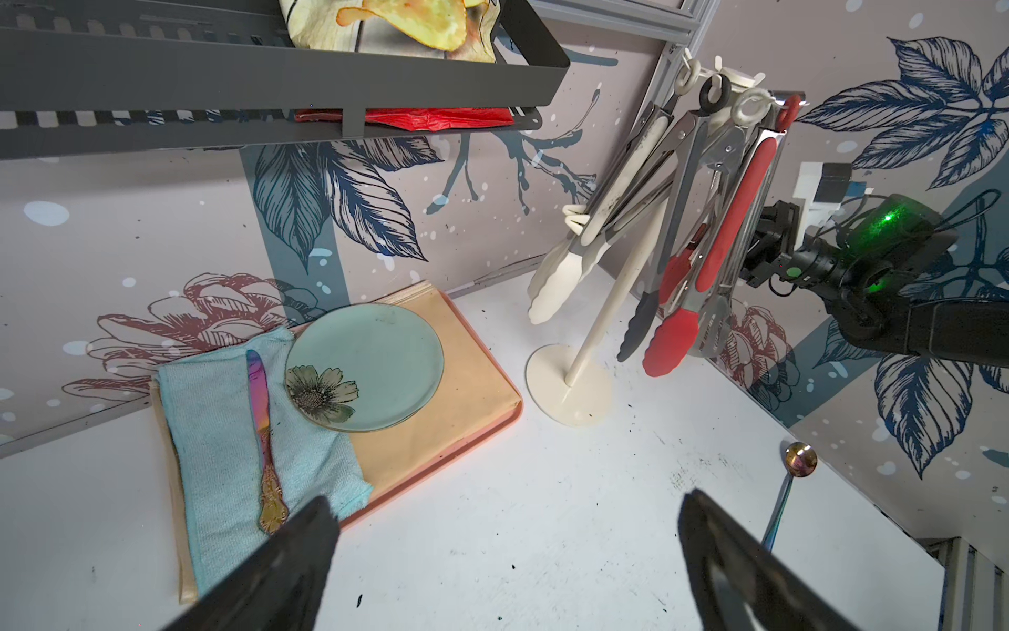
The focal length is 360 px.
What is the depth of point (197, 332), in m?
0.441
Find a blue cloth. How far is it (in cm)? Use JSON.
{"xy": [205, 382], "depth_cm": 41.4}
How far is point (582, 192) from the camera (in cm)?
79.8
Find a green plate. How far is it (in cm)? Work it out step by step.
Position in the image: (366, 362)
Endpoints: (286, 367), (443, 367)
Span in the image = 443 - 286 = 157 px
Physical span ≈ 19.7 cm
Distance = focal length · physical span / span in the image = 360 · 19.7 / 157 = 45.2 cm
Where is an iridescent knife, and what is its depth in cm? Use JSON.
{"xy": [271, 496], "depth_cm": 36.1}
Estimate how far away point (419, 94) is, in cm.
25.6
